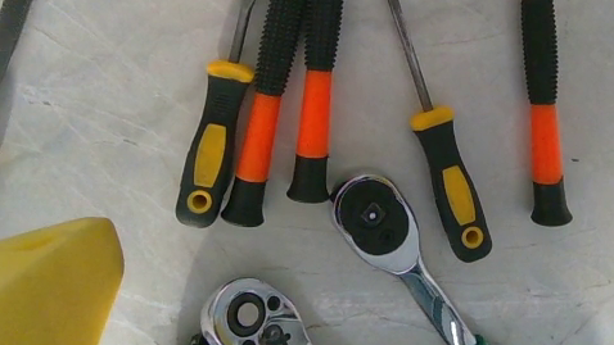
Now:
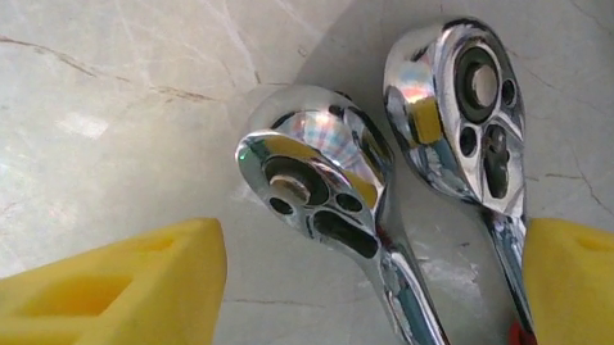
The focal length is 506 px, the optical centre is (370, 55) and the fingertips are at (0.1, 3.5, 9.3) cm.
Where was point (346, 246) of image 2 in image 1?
out of view
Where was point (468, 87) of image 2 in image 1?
[237, 321]
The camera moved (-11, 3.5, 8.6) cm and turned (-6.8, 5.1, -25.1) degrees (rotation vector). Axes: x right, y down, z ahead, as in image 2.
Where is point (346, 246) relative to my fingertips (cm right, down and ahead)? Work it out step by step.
Same point in image 1: out of view, so can't triangulate
Estimated depth ≈ 10.0 cm
Right of the camera = (x - centre x) · depth / focal length = (346 - 370) · 10.0 / 506 = -0.5 cm
Down from the camera = (y - centre y) · depth / focal length = (246 - 55) · 10.0 / 506 = 3.8 cm
Offset = (right, down, depth) - fingertips = (-0.5, 3.8, 10.0) - (0.1, 3.5, 9.3) = (-0.6, 0.3, 0.7) cm
Would the fingertips close on that exact spot? maybe
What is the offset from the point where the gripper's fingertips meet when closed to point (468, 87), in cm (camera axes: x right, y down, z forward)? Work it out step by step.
Same point in image 1: (237, 321)
Lens distortion: small
Without the rotation = (237, 321) rotated by (6.8, -5.1, 25.1) degrees = (108, 170)
Shift in x = 108 - 468 = -360 px
Pixels from centre = 108 - 370 = -262 px
Depth = (focal length · move right - pixels from centre · move ahead) / shift = (506 · (-11) - (-262) · 8.6) / (-360) = (-5566 - (-2253.2)) / (-360) = -3312.8 / (-360) = 9.2 cm
Right of the camera = (x - centre x) · depth / focal length = (468 - 370) · 9.2 / 506 = 1.8 cm
Down from the camera = (y - centre y) · depth / focal length = (87 - 55) · 9.2 / 506 = 0.6 cm
Offset = (right, down, depth) - fingertips = (1.8, 0.6, 9.2) - (0.1, 3.5, 9.3) = (1.7, -2.9, -0.1) cm
Would the fingertips close on that exact spot? no
